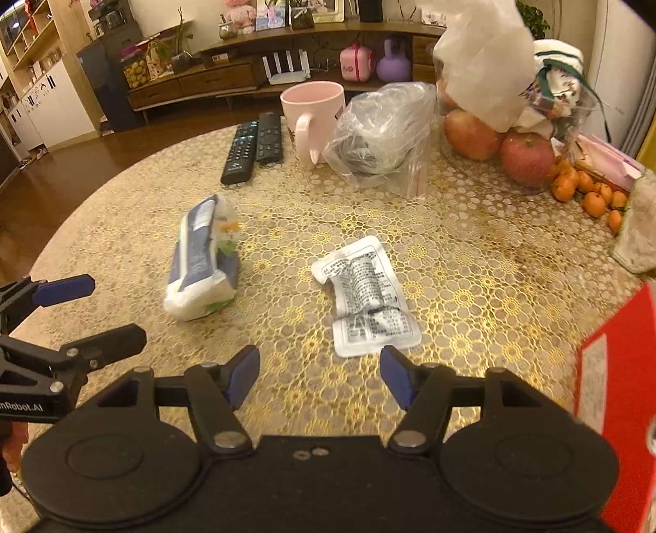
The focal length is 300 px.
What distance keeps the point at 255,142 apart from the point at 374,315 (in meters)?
0.336

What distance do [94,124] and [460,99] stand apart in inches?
124.56

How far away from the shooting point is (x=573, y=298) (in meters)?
0.232

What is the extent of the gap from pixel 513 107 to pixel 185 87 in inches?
77.61

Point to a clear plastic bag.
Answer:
(386,131)

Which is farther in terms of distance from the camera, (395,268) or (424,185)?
(424,185)

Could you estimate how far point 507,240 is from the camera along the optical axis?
0.283 meters

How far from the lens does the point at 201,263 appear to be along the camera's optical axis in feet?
0.774

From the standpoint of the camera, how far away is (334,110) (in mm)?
331

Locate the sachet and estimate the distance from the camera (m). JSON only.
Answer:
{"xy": [367, 295], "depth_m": 0.246}

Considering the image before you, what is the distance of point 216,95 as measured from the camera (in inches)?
60.83

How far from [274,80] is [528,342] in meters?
1.776

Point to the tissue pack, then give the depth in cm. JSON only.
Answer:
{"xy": [203, 263], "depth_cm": 23.6}

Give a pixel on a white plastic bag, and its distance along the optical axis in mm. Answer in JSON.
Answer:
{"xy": [484, 58], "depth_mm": 204}

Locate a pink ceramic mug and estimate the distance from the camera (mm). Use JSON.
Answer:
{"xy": [314, 119], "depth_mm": 328}

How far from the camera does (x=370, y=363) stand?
234 mm

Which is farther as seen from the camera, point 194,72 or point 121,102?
point 121,102

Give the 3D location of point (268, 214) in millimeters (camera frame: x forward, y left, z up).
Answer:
(348, 61, 76)

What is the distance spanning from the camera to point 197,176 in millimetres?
425

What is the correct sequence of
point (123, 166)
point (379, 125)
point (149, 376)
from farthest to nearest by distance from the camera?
point (123, 166), point (379, 125), point (149, 376)

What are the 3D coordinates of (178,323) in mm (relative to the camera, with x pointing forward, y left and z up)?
(278, 142, -43)

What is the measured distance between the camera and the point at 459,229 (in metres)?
0.300
